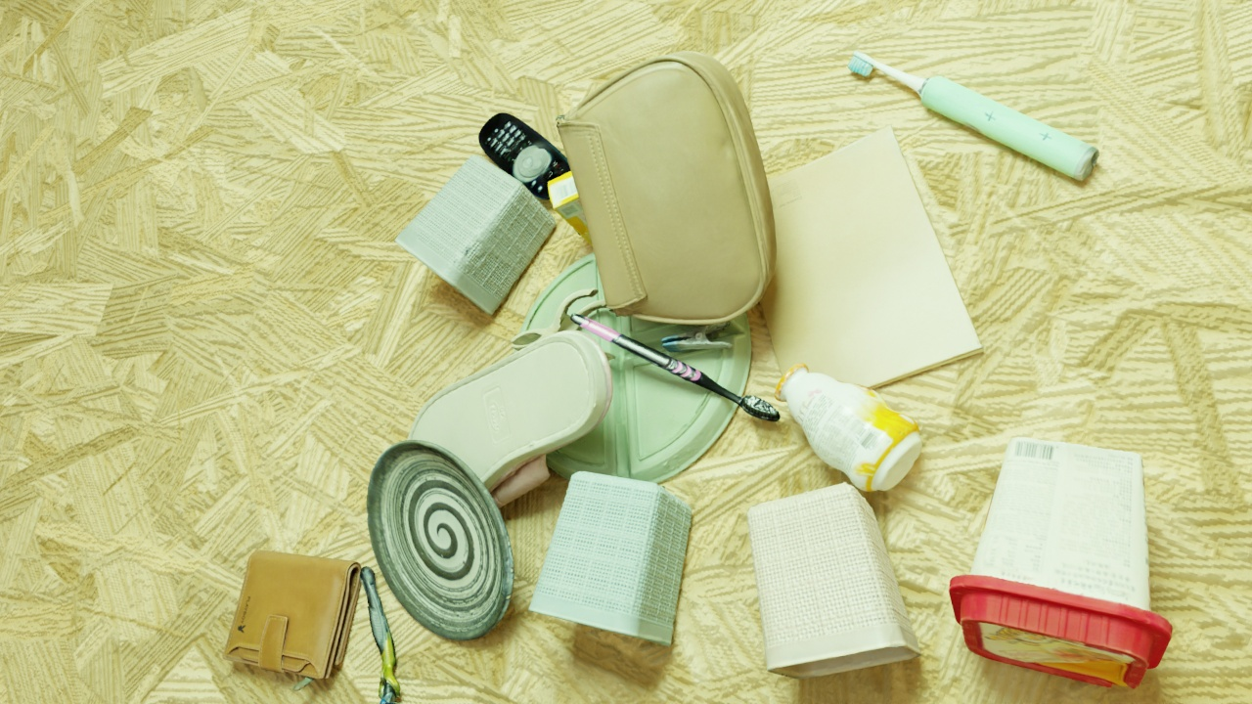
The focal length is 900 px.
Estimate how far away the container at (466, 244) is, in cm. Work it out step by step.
Endpoints: (432, 197), (524, 271)
True size ≈ 11.2 cm
Size in the image = √((524 − 432)² + (271 − 197)²) = 118 px
Depth = focal length × true size / size in the image = 900 × 11.2 / 118 = 85.4 cm
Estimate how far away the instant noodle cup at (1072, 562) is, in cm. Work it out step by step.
Endpoints: (1061, 442), (1061, 677)
True size ≈ 14.5 cm
Size in the image = 677 − 442 = 235 px
Depth = focal length × true size / size in the image = 900 × 14.5 / 235 = 55.5 cm
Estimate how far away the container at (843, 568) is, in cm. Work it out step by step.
Endpoints: (811, 490), (846, 670)
True size ≈ 12.6 cm
Size in the image = √((846 − 811)² + (670 − 490)²) = 183 px
Depth = focal length × true size / size in the image = 900 × 12.6 / 183 = 62.0 cm
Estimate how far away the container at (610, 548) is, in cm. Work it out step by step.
Endpoints: (636, 479), (599, 628)
True size ≈ 11.8 cm
Size in the image = √((636 − 599)² + (628 − 479)²) = 154 px
Depth = focal length × true size / size in the image = 900 × 11.8 / 154 = 69.0 cm
